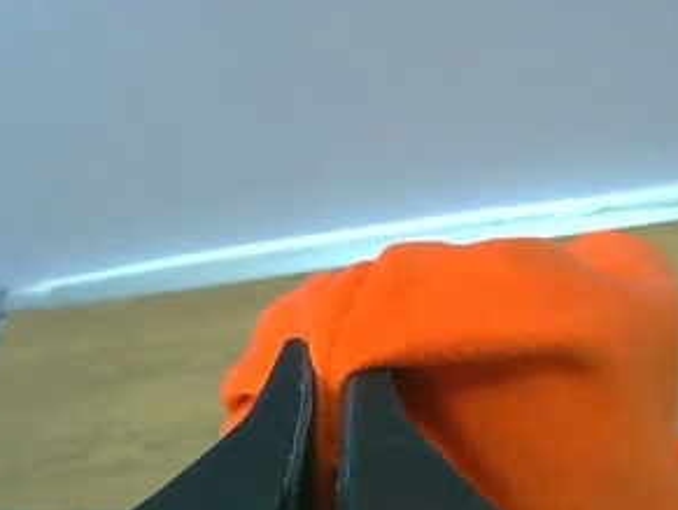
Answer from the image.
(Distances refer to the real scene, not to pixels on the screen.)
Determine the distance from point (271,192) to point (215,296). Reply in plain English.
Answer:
I'd say 4.9 in.
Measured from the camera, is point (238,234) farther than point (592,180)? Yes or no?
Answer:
Yes.
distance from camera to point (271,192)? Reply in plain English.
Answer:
Depth: 28.5 in.
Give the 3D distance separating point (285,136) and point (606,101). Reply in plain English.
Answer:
Straight line: 8.9 in.
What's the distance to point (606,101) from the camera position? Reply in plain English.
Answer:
Maybe 22.4 in.
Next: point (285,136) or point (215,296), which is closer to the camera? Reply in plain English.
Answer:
Point (285,136) is in front.
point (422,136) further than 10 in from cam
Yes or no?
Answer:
Yes.
